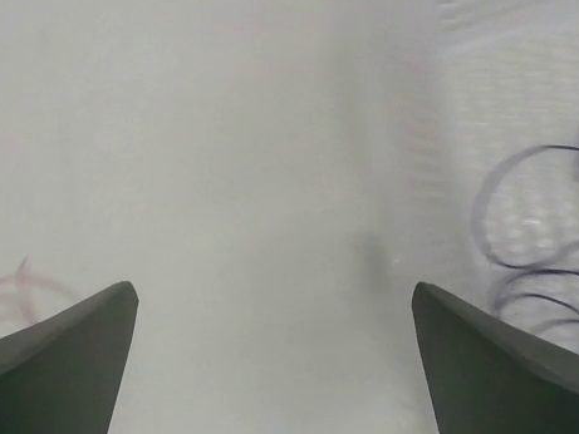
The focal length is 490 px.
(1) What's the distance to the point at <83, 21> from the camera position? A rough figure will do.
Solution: 17 inches or so.
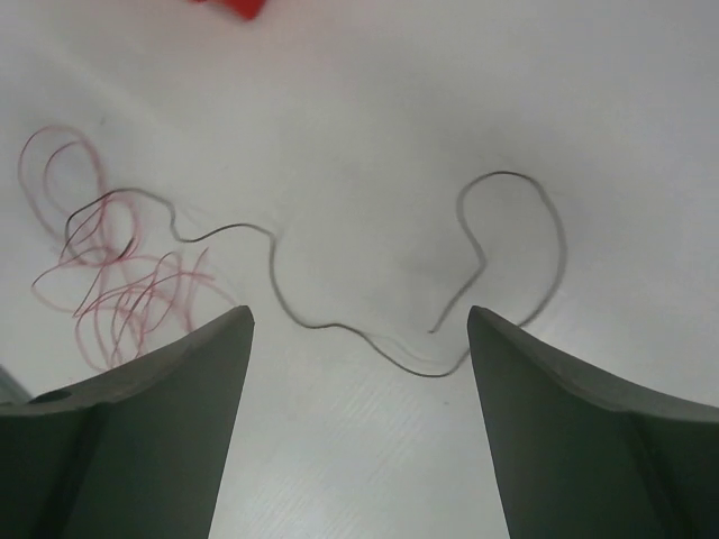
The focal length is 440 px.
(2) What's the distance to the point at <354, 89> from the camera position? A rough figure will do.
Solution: 13 inches or so.
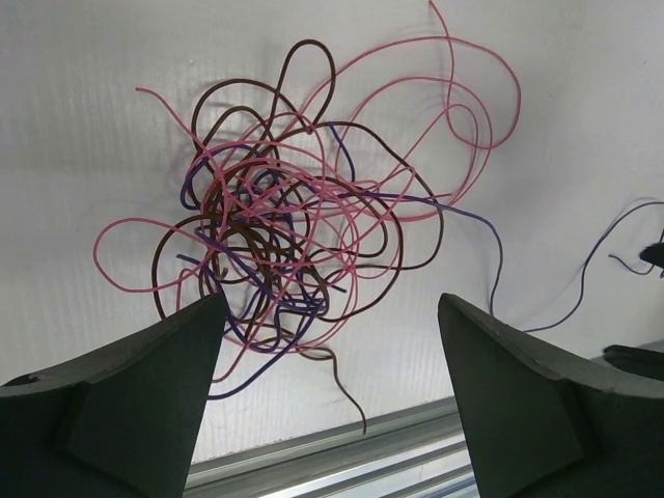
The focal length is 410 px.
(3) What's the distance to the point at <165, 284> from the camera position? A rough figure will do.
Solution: 8 inches or so.
